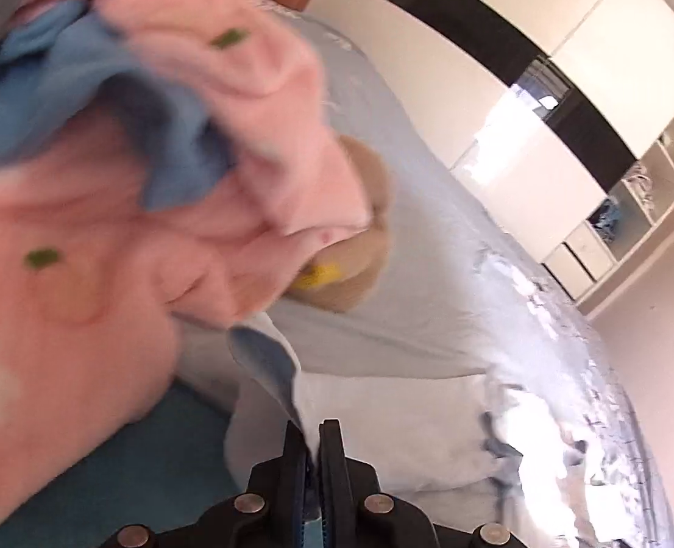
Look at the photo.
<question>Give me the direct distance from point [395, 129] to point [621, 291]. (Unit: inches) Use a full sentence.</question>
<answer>The distance from point [395, 129] to point [621, 291] is 123 inches.</answer>
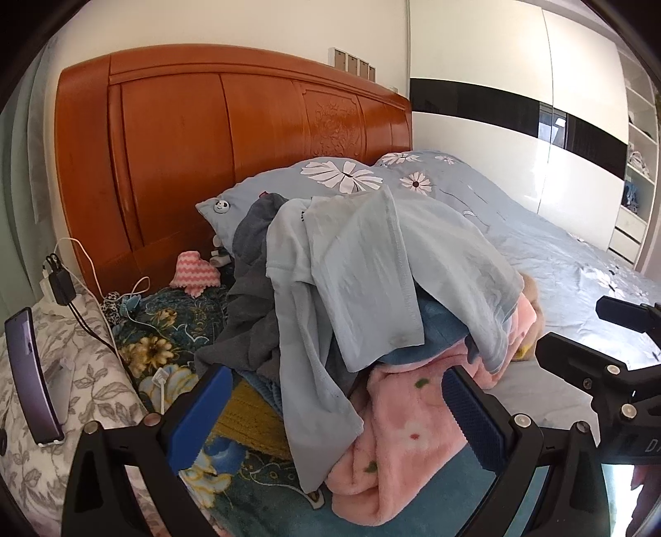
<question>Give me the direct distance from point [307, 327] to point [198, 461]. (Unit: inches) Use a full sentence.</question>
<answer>The distance from point [307, 327] to point [198, 461] is 8 inches.</answer>
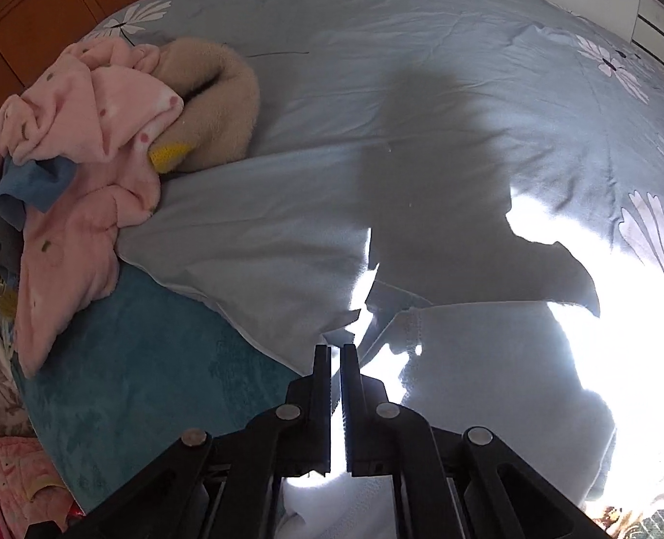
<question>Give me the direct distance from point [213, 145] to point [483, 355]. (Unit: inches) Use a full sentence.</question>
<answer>The distance from point [213, 145] to point [483, 355] is 11 inches.</answer>
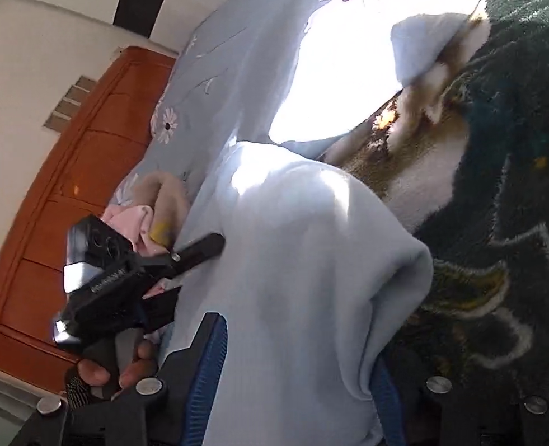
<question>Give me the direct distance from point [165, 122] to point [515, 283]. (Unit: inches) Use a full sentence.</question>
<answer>The distance from point [165, 122] to point [515, 283] is 51 inches.</answer>
